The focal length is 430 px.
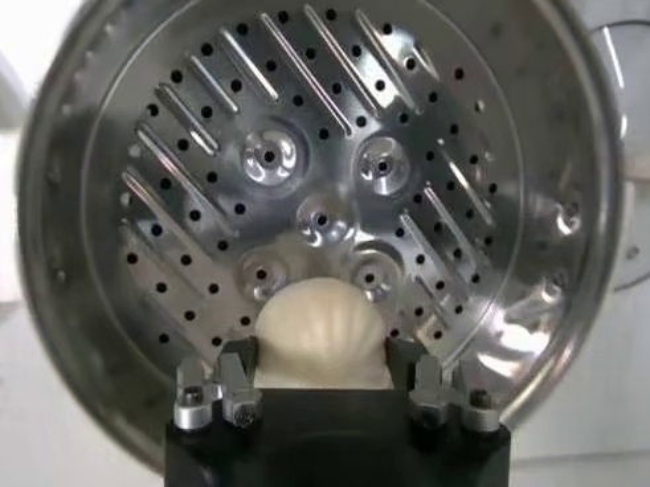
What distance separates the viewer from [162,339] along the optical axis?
0.261 meters

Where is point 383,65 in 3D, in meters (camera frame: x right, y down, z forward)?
(0.034, -0.106, 0.260)

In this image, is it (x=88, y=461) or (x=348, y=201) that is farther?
(x=88, y=461)

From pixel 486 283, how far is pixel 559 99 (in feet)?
0.408

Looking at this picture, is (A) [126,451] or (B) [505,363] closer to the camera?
(A) [126,451]

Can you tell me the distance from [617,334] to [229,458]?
0.565 m

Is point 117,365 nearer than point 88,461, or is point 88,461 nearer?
point 117,365

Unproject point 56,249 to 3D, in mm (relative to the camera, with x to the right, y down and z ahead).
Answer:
(-129, 3, 200)

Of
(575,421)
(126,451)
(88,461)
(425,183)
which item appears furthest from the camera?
(575,421)

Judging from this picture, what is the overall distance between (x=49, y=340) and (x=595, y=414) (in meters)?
0.619

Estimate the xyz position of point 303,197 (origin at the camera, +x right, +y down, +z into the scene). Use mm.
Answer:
(-13, -28, 266)

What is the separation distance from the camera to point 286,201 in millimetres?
265

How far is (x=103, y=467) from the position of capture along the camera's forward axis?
42.5cm

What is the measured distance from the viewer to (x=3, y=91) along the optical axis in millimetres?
339

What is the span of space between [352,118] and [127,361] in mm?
191

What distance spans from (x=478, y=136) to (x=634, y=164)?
232 mm

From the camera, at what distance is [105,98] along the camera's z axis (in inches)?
8.28

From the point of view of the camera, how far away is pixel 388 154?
27.1 cm

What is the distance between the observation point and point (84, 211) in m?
0.219

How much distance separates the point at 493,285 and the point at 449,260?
3.8 cm

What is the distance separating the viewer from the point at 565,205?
0.858ft

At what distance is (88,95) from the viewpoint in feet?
0.648

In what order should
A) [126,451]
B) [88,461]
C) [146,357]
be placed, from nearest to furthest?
[126,451]
[146,357]
[88,461]
